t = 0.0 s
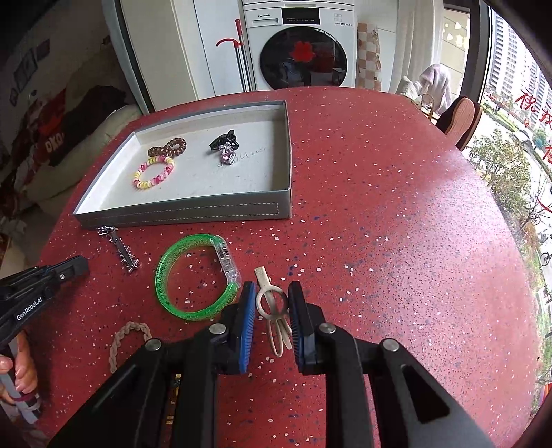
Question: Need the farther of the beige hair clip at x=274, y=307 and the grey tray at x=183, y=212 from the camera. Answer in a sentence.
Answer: Between the beige hair clip at x=274, y=307 and the grey tray at x=183, y=212, the greater distance from the camera belongs to the grey tray.

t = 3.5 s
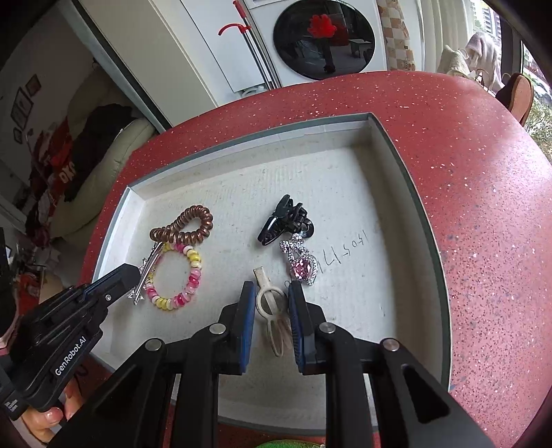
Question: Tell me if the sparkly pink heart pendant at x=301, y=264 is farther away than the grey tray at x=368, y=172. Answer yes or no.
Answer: No

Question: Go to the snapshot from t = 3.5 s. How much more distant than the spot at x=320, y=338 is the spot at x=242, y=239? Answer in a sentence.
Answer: The spot at x=242, y=239 sits deeper in the scene than the spot at x=320, y=338, by 9.2 centimeters.

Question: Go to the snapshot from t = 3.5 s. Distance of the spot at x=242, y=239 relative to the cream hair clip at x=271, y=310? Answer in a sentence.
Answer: The estimated distance from the spot at x=242, y=239 to the cream hair clip at x=271, y=310 is 6.2 centimeters.

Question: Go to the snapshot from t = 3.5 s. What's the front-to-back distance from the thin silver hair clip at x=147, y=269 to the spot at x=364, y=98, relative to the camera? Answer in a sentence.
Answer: Subtracting the depth of the thin silver hair clip at x=147, y=269 from that of the spot at x=364, y=98 gives 3.8 centimeters.

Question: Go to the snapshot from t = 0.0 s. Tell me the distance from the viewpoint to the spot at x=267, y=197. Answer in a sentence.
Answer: The distance from the camera to the spot at x=267, y=197 is 17.0 centimeters.

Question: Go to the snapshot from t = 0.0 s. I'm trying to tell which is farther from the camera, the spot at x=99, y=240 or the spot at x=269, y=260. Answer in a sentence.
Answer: Given the spot at x=99, y=240 and the spot at x=269, y=260, the farther one from the lens is the spot at x=99, y=240.

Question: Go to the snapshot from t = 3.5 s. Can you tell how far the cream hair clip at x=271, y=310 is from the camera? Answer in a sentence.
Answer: The cream hair clip at x=271, y=310 is at a depth of 12.4 centimeters.

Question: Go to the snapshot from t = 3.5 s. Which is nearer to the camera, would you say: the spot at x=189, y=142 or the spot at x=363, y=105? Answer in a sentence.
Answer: Depth-wise, of the spot at x=189, y=142 and the spot at x=363, y=105, the nearer is the spot at x=363, y=105.

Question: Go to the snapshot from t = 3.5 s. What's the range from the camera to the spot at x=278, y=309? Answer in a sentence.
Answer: The camera depth at the spot at x=278, y=309 is 12.3 centimeters.

